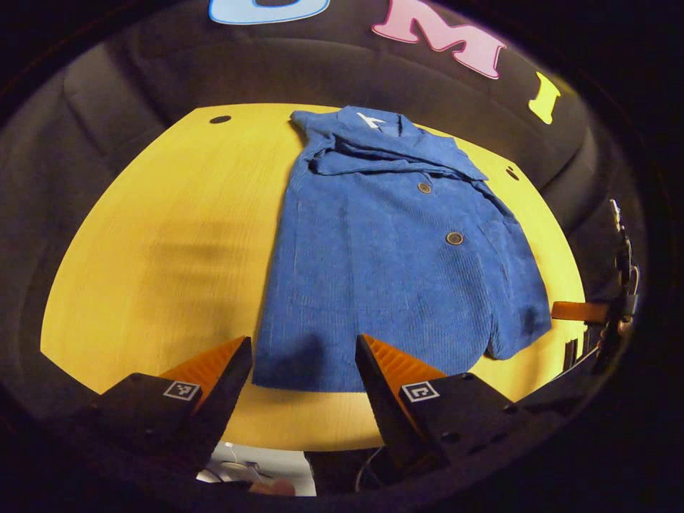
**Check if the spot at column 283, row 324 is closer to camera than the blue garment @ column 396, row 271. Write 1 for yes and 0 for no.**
1

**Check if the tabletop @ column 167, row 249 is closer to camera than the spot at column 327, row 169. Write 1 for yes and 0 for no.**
1

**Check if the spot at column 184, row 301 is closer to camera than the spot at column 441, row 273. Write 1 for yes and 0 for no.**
1

